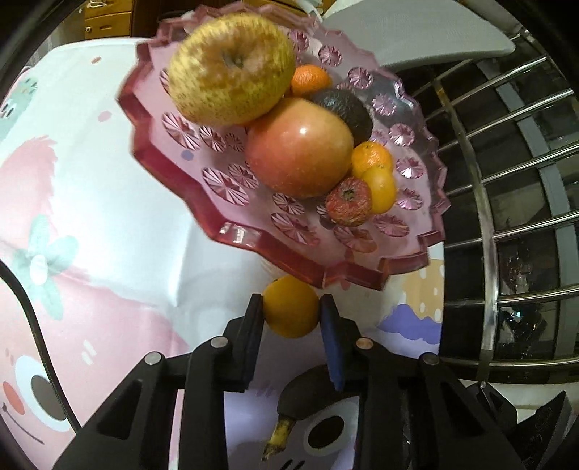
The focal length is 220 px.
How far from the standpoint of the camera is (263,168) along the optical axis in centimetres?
12.0

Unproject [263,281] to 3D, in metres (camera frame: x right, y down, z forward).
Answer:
(-0.017, 0.025, 0.152)

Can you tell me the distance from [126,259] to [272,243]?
101 mm

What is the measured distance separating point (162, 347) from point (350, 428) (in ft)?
0.620

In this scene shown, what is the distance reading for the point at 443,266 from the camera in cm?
26.8

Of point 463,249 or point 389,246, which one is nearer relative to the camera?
point 389,246

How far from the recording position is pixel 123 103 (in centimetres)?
6.2

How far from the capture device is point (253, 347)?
0.086m

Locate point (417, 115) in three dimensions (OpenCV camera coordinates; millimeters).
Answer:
(144, -146, 188)

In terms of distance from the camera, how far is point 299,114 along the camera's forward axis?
0.342 feet

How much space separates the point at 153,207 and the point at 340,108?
0.152 metres

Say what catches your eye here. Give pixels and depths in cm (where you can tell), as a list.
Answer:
- avocado (344, 108): 14.4 cm
- red apple (298, 148): 10.9 cm
- small red fruit (348, 205): 13.0 cm
- yellow pear (231, 67): 7.3 cm
- pink glass plate (231, 188)
- small orange (290, 310): 11.1 cm

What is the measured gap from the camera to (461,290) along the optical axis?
0.330 metres

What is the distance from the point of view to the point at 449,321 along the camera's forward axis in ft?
1.107

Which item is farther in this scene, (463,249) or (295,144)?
(463,249)

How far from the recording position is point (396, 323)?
0.204 m

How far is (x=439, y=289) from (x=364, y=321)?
15.9cm

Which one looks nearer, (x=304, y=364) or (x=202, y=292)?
(x=202, y=292)
